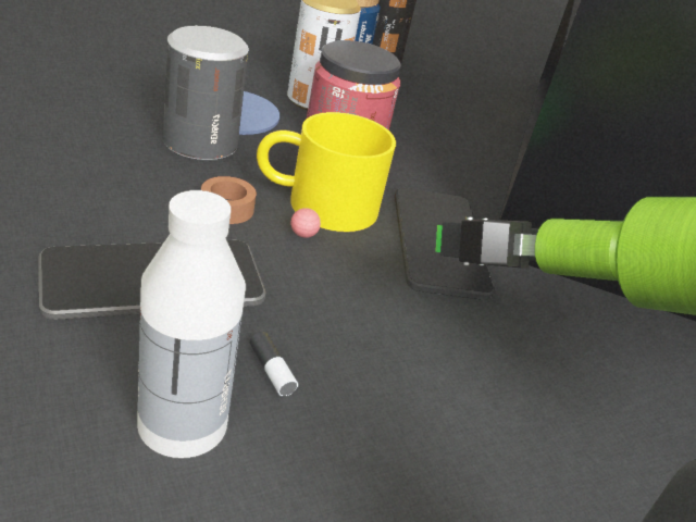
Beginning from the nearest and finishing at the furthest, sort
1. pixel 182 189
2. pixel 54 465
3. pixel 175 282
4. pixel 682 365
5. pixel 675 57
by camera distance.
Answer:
pixel 175 282 < pixel 54 465 < pixel 675 57 < pixel 682 365 < pixel 182 189

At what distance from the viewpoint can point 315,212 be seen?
0.638 meters

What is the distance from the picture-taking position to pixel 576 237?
1.410 feet

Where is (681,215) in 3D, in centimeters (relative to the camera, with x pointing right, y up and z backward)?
(17.6, 2.4, -38.9)

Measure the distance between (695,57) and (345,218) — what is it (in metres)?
0.304

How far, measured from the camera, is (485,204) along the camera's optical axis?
0.753 metres

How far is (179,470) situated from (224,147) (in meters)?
0.369

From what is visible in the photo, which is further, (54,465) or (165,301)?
(54,465)

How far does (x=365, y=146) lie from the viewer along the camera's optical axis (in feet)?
2.285

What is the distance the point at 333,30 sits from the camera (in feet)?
2.607

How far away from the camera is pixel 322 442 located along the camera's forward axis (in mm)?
467

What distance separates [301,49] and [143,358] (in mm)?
506

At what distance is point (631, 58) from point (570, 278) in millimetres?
205

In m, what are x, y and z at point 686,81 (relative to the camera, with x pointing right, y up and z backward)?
(0.255, 0.135, -0.553)

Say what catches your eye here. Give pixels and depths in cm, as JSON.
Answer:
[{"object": "ball", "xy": [306, 222], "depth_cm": 62.8}, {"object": "can", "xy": [203, 92], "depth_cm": 67.1}, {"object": "mug", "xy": [334, 174], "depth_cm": 63.0}]

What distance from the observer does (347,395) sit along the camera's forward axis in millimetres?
503

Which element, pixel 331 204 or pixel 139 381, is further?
pixel 331 204

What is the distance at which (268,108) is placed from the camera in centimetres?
83.0
